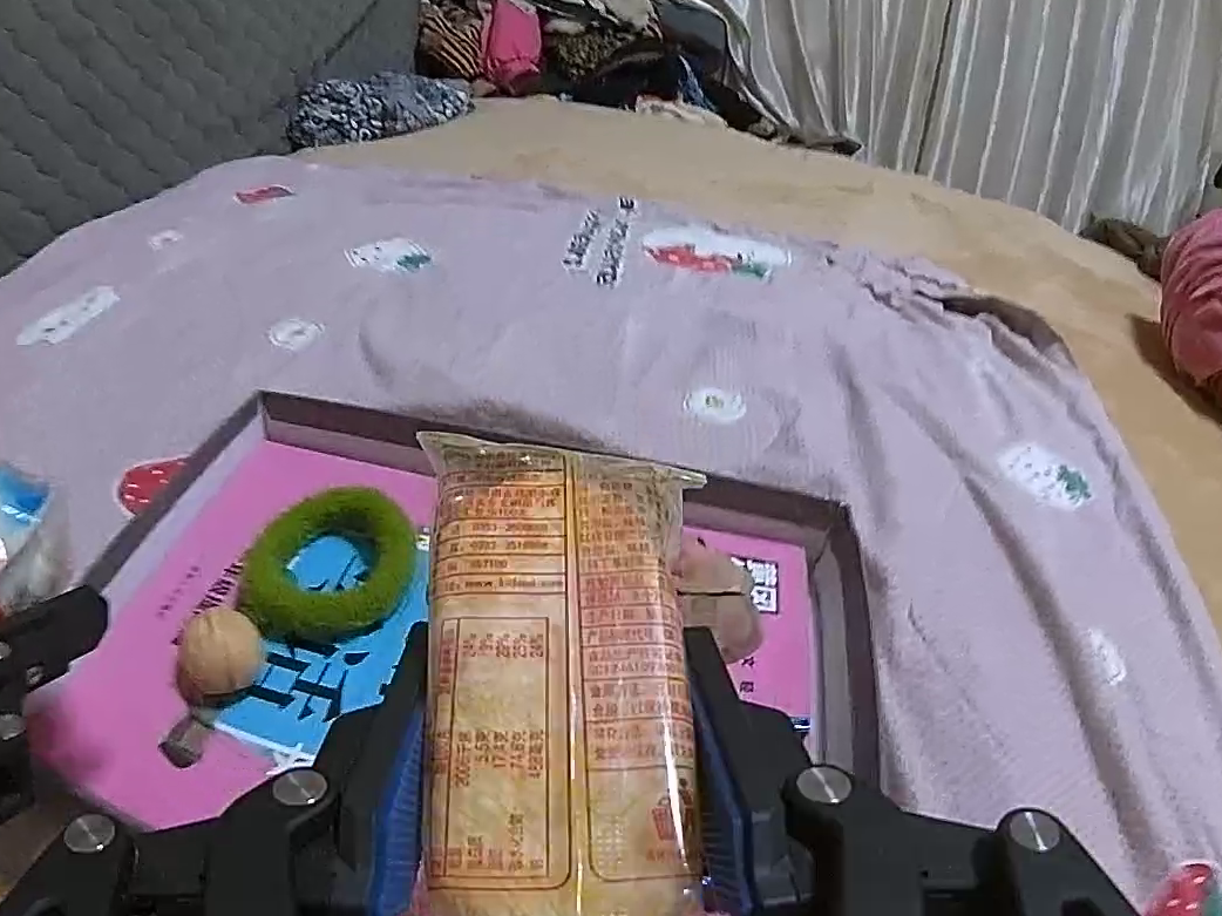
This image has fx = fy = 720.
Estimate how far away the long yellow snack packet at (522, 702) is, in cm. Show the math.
Actual size ≈ 3.6 cm
Endpoints: (427, 702), (689, 704)
Size in pixels = √((689 − 427)² + (704 − 702)²) = 262 px
Distance = focal length × actual size / size in pixels = 720 × 3.6 / 262 = 9.9 cm
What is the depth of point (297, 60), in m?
1.018
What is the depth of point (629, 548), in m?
0.113
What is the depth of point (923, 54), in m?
1.914
